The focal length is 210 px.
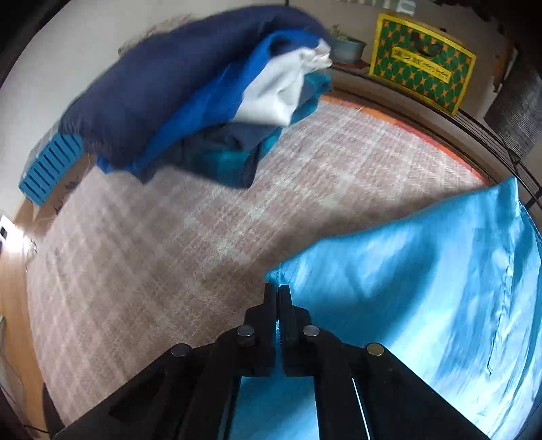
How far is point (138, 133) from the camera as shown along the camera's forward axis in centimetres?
11.7

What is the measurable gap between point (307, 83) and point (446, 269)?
0.235 metres

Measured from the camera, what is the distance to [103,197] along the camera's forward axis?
0.222 meters

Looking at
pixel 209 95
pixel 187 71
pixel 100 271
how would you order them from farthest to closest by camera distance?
pixel 100 271, pixel 209 95, pixel 187 71

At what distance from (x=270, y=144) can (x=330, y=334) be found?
180 millimetres

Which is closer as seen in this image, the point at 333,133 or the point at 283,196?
the point at 283,196

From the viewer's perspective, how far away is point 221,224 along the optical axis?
16.6 centimetres

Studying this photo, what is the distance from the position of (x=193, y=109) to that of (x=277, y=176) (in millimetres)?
95

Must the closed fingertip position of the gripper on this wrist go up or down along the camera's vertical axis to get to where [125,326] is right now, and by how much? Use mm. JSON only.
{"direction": "down", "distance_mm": 39}

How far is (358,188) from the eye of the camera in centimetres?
17.3

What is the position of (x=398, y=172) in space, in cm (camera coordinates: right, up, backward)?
(12.7, 6.5, -17.9)

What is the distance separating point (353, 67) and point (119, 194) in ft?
2.682

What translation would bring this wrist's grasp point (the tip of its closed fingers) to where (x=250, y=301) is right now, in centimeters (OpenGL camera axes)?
(-1.6, -0.8, -0.5)

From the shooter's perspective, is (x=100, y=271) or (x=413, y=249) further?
(x=100, y=271)

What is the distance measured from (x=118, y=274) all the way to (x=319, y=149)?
9.25 inches

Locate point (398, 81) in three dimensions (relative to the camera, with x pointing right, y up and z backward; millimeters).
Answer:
(417, 516, -459)

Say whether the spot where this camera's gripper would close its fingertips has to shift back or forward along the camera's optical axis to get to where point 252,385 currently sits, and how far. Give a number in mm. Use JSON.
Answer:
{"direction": "back", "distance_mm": 32}

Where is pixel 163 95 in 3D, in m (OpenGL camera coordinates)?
(-0.076, 0.097, -0.106)

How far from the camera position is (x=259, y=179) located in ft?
0.609

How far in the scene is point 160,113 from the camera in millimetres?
116

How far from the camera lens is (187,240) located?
163 mm

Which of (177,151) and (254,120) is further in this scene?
(177,151)

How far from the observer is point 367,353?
63 mm

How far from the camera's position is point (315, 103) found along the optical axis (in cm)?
23.7

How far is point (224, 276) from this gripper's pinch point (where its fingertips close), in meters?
0.040

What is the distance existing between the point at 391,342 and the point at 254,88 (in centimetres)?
19.5

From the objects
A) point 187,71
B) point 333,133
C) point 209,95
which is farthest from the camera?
point 333,133
